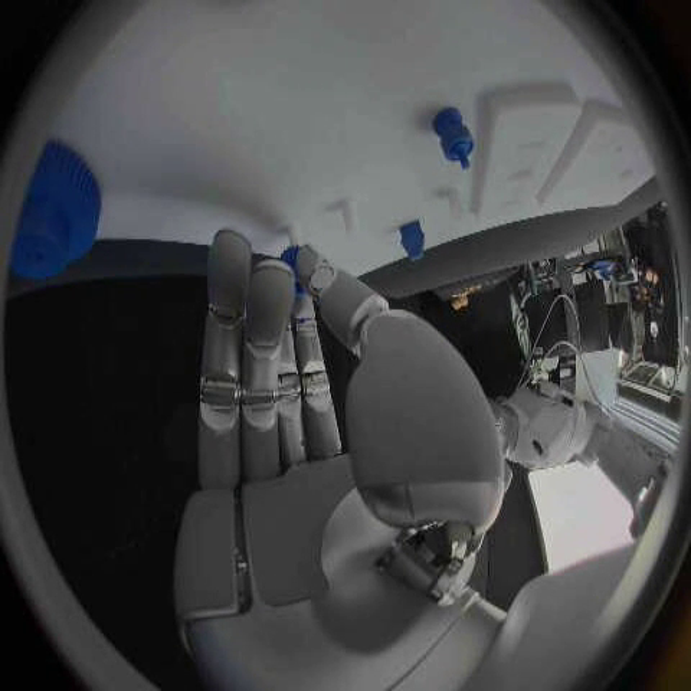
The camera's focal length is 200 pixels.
Q: Give me the range from the camera to point <187, 223>. A rough figure will do. Spell it out.
A: Seventy-nine millimetres.
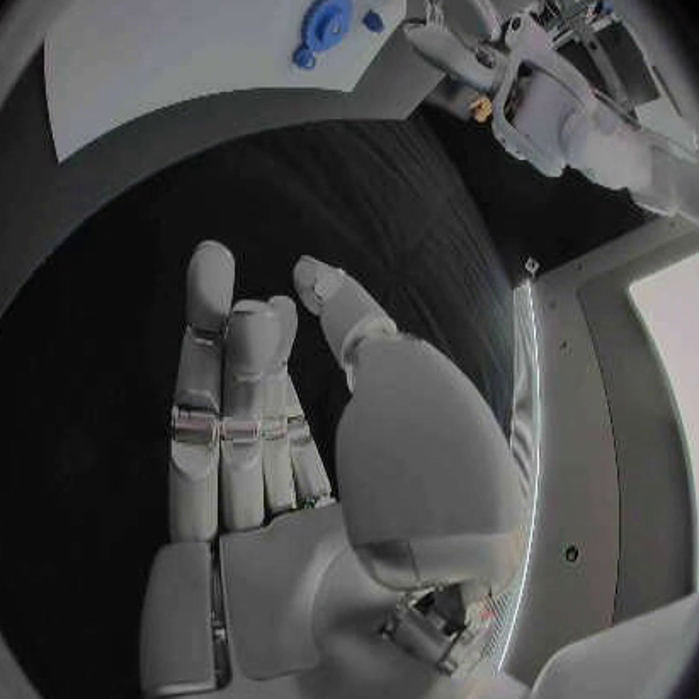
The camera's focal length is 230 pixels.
Q: Give me the range from the camera to point <460, 312>. A rough figure will do. Spell it out.
A: One thousand two hundred thirty-six millimetres.
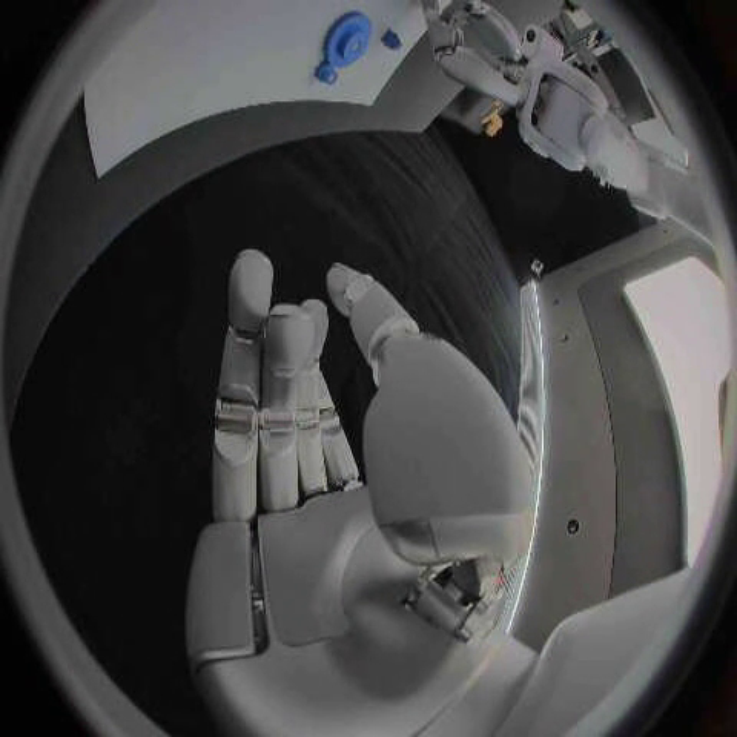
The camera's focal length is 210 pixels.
Q: Give me the range from the camera to point <401, 157>. A rough figure will do. Spell it out.
A: One thousand sixty-seven millimetres.
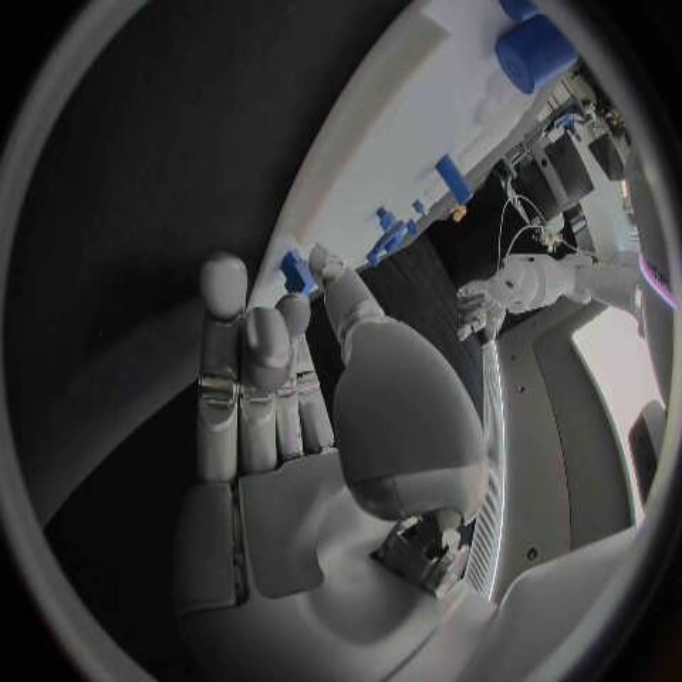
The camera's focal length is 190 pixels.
Q: Give me the range from the camera to point <397, 273>. A rough figure will do. Spell it out.
A: One thousand three hundred sixty-seven millimetres.
